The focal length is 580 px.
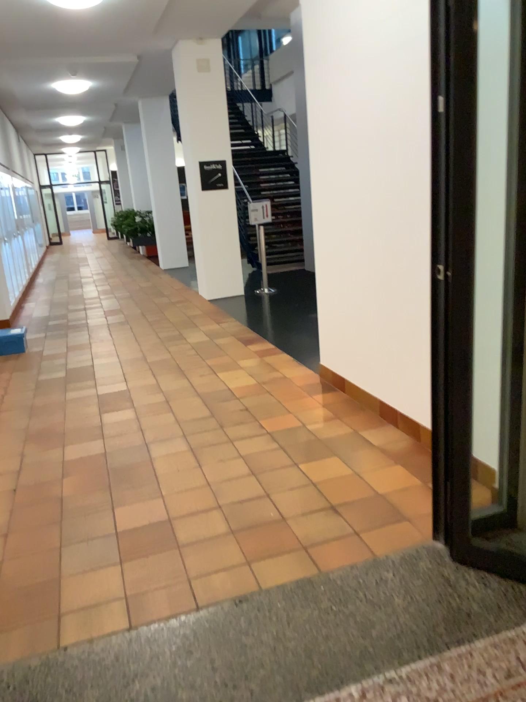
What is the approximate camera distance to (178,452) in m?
3.59

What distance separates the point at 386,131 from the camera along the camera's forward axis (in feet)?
10.6

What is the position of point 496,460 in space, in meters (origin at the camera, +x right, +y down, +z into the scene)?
(1.14, 0.57, 2.82)

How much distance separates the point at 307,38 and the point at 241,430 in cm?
274

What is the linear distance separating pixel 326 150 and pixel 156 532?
2.71 metres

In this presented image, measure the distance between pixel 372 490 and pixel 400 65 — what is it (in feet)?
7.19

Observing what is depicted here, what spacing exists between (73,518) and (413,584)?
5.45ft

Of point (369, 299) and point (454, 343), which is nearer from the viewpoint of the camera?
point (454, 343)

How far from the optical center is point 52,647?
6.78 feet

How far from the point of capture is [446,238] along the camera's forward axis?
2.06m

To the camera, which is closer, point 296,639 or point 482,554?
point 296,639

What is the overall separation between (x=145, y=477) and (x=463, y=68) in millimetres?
2534

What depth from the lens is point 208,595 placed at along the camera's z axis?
226cm

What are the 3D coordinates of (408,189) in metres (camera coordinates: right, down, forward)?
(0.79, -0.83, 3.13)

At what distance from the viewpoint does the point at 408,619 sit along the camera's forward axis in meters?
2.05

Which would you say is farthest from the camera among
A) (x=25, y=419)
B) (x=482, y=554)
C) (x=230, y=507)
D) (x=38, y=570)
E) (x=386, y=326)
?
(x=25, y=419)

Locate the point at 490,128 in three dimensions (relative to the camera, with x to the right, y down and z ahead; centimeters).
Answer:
(96, -90, 244)

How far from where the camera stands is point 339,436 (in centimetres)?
363

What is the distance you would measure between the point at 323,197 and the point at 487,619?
295 cm

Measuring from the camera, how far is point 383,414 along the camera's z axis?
3.85m

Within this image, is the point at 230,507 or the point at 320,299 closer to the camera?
the point at 230,507

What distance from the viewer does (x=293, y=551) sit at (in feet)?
8.12

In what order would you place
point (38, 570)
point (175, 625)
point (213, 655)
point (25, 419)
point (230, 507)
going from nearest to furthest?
point (213, 655) → point (175, 625) → point (38, 570) → point (230, 507) → point (25, 419)
